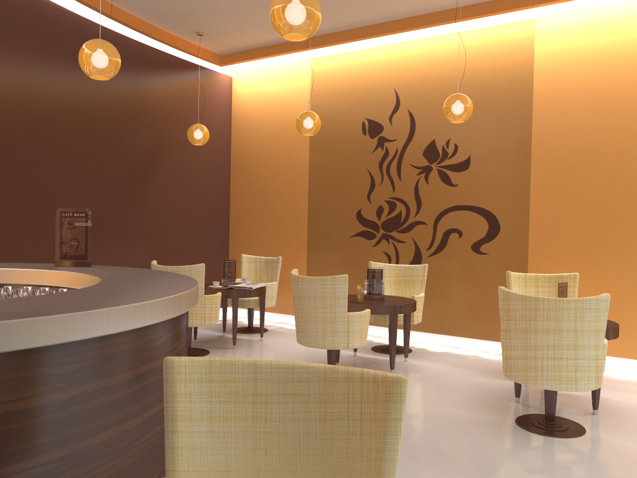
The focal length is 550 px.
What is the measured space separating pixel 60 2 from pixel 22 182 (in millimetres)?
2148

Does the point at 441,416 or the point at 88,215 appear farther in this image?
the point at 441,416

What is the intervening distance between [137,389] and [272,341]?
4.59m

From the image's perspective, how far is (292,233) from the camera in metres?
8.22

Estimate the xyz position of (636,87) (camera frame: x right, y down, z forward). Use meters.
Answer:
(3.34, -1.59, 5.79)

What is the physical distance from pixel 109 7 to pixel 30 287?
13.5ft

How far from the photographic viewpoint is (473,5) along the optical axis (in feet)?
20.6

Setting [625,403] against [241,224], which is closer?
[625,403]

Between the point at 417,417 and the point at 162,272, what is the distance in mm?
2166

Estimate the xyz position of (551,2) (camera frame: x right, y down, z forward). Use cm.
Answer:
(247, -251, 586)

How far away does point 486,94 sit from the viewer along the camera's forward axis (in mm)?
6650

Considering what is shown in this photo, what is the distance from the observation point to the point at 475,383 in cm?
515

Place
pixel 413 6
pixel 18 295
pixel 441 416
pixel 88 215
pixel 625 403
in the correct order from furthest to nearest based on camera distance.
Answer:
pixel 413 6 > pixel 625 403 > pixel 441 416 > pixel 88 215 > pixel 18 295

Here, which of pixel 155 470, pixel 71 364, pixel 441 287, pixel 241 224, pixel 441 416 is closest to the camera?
pixel 71 364

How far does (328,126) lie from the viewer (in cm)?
787

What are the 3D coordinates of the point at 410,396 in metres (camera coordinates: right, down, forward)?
(0.79, 1.34, 4.70)

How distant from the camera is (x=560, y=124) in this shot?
244 inches

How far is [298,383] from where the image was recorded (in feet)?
5.69

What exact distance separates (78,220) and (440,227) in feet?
14.7

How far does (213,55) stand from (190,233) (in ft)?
8.77

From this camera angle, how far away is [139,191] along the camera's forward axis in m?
7.31

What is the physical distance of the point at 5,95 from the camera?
17.8ft

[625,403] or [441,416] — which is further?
[625,403]
